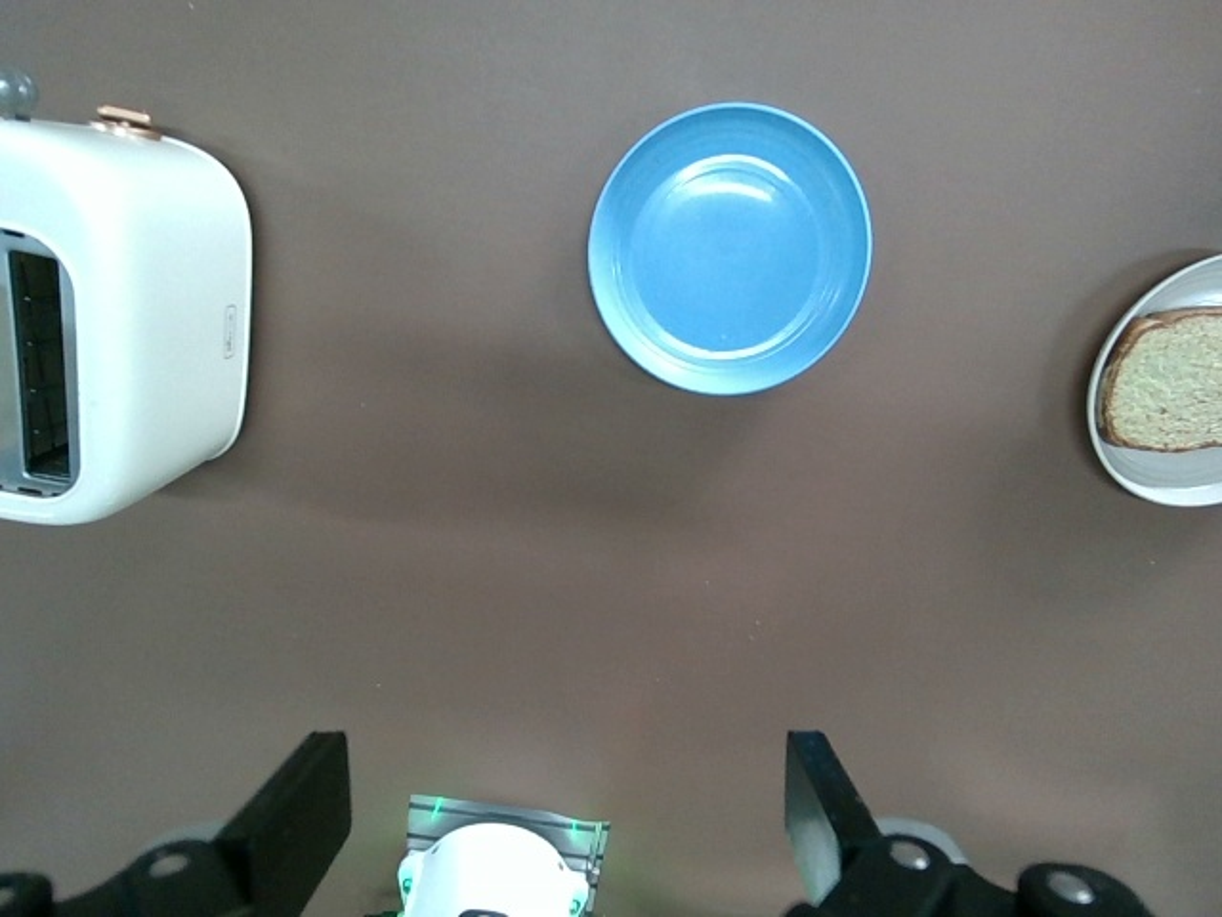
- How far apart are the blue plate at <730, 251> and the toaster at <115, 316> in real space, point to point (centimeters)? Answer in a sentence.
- distance from the blue plate at <730, 251> to the toaster at <115, 316> is roughly 38.9 centimeters
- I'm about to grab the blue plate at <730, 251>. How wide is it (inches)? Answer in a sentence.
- For the blue plate at <730, 251>, the width is 7.9 inches.
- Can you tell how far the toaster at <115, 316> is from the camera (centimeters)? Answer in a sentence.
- From the viewpoint of this photo, the toaster at <115, 316> is 40.2 centimeters away.
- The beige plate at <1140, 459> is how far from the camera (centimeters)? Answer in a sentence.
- Along the camera's viewing axis, the beige plate at <1140, 459> is 58.4 centimeters out.
